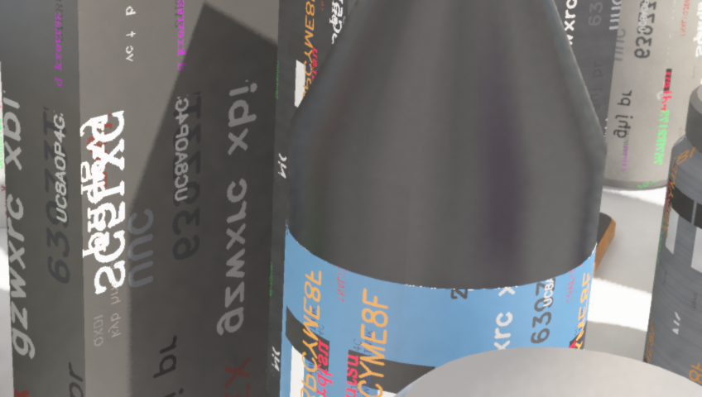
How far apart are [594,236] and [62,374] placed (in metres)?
0.19

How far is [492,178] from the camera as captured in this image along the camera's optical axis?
0.888 feet

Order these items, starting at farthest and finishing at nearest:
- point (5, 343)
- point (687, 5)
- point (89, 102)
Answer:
point (687, 5)
point (5, 343)
point (89, 102)

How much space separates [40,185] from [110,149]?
2.5 centimetres

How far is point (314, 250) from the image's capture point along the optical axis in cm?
28.9

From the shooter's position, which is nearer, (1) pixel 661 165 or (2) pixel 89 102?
(2) pixel 89 102

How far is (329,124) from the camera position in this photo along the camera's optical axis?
0.924ft

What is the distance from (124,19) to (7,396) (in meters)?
0.15

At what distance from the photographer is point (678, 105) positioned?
2.209 ft

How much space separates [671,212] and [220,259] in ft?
0.46

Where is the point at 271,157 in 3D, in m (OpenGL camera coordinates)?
(-0.024, 0.013, -0.451)

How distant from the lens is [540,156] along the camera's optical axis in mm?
274

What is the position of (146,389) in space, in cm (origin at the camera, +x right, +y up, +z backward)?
(-6.2, -5.8, -43.9)

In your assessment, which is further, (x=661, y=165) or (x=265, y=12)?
(x=661, y=165)

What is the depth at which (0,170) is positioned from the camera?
0.60 metres

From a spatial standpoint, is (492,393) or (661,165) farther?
(661,165)

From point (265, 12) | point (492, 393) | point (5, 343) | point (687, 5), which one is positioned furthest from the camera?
point (687, 5)

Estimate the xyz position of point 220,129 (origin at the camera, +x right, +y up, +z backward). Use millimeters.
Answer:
(-39, 20, -431)

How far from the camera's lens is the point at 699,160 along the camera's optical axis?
0.44 metres

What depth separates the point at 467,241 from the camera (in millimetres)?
274

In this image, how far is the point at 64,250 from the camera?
41.1cm

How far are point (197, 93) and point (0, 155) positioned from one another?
0.664 feet
